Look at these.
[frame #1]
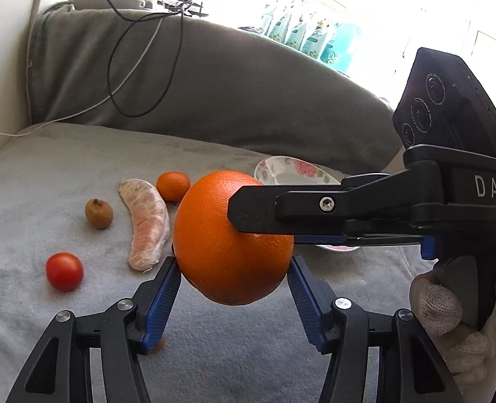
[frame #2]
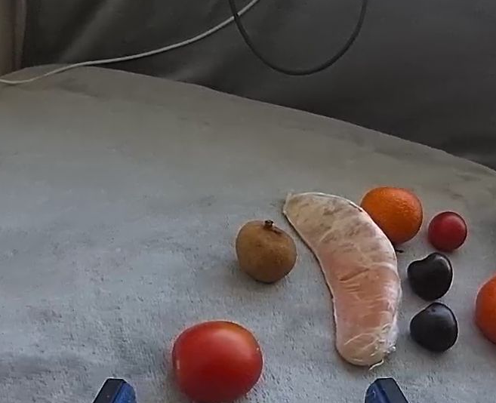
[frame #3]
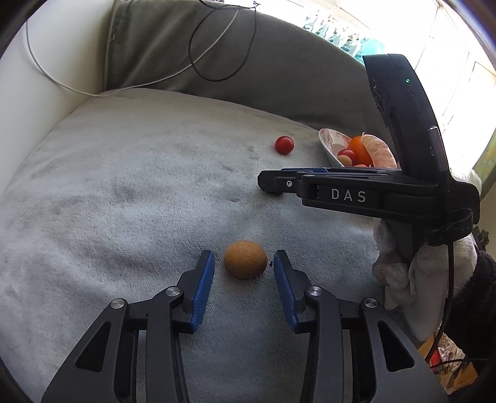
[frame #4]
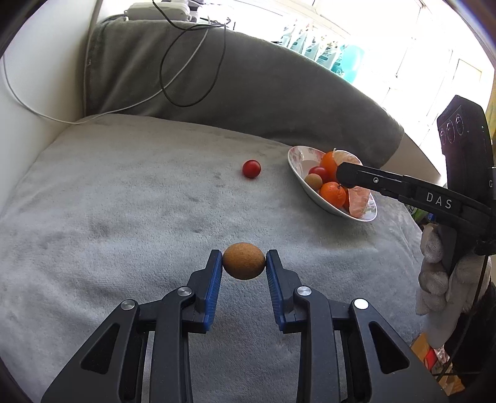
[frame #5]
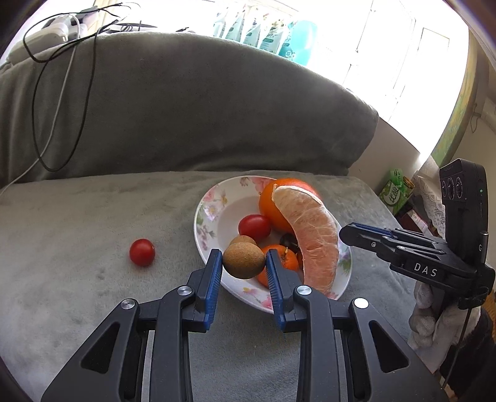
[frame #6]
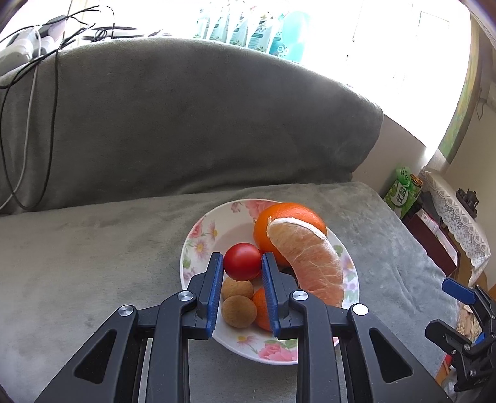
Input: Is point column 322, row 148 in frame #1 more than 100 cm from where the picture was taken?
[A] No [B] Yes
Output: [A]
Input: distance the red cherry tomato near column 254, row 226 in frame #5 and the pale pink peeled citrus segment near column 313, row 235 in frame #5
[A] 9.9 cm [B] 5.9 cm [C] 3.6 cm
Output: [B]
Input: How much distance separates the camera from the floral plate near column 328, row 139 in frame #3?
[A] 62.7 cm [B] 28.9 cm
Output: [B]
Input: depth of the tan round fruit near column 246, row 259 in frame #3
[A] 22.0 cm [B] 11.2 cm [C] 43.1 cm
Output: [B]
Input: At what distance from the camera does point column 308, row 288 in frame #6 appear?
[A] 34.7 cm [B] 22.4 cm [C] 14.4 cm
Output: [C]
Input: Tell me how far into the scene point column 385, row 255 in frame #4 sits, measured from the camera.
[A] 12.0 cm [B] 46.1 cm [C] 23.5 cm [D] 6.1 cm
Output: [C]
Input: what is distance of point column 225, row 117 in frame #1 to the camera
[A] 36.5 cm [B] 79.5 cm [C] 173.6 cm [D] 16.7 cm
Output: [A]
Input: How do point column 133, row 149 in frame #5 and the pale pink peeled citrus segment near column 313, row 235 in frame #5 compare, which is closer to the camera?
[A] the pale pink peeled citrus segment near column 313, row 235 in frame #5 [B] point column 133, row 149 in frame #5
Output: [A]
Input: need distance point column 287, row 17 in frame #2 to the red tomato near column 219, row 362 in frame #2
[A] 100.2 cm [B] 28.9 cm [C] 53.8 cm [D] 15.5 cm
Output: [B]
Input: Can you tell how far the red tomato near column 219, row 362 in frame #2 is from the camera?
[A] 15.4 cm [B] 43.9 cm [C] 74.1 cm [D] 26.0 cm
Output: [A]
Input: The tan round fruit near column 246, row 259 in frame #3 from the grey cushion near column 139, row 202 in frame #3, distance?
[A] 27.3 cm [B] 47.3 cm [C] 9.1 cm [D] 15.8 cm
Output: [C]
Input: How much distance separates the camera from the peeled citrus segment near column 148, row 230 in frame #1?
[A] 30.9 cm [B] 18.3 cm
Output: [B]
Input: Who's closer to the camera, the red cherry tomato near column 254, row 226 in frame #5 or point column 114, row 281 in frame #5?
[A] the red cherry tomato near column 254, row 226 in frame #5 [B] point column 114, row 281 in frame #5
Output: [B]
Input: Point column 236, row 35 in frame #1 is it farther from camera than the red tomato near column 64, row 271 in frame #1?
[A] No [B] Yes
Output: [B]
